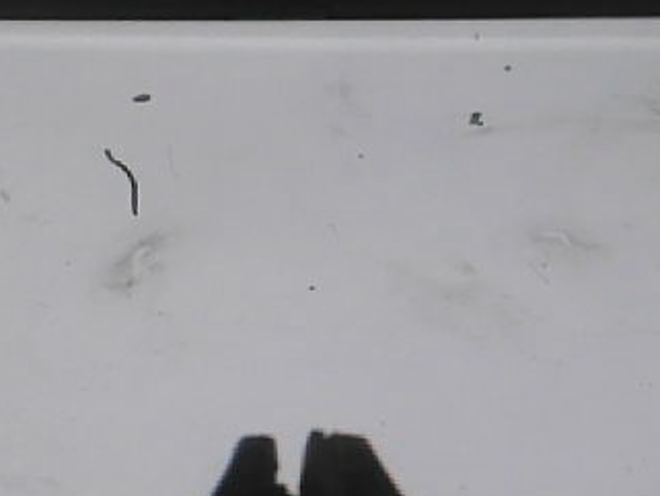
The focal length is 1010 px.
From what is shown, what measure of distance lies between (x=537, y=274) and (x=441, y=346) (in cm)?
5.4

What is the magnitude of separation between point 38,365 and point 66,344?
0.042 ft

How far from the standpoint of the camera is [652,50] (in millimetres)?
485

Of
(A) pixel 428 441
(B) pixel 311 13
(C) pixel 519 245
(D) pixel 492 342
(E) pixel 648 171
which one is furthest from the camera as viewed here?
(B) pixel 311 13

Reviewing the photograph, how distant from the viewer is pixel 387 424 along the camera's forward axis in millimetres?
362

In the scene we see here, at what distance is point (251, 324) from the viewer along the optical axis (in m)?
0.380

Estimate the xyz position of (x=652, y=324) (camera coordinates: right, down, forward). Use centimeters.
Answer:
(12.6, 3.0, 39.9)

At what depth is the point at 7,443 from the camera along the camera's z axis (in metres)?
0.343

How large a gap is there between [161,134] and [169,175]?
0.072ft

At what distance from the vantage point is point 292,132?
43.6 centimetres

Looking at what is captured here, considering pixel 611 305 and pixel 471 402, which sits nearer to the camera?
pixel 471 402

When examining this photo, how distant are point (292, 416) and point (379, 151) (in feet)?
0.429

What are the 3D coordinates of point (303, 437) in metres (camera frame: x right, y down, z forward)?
(-0.010, 0.067, 0.356)

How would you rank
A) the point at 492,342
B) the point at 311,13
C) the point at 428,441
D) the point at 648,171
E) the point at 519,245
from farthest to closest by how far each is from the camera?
the point at 311,13 → the point at 648,171 → the point at 519,245 → the point at 492,342 → the point at 428,441

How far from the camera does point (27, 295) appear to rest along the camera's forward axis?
37.7 centimetres

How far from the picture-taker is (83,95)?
43.4 centimetres

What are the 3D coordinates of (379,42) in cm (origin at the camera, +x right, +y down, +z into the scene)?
(2.3, -9.5, 47.0)

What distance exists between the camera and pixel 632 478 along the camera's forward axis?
14.19 inches

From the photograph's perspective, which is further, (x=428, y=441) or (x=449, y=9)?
(x=449, y=9)

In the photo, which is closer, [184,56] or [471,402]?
[471,402]

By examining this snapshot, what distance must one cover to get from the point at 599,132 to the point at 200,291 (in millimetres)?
194

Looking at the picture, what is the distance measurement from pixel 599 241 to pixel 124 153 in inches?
7.88

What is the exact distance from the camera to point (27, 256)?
15.21 inches
